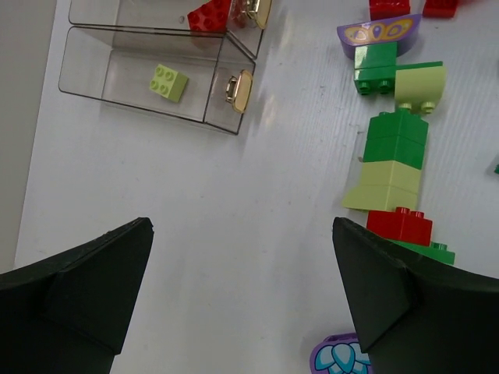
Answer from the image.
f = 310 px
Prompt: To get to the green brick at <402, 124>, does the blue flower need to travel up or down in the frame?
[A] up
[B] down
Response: A

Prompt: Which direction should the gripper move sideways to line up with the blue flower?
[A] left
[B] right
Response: B

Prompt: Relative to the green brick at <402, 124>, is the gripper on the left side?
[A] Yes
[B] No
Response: A

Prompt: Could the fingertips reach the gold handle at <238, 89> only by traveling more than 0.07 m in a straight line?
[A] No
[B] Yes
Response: B

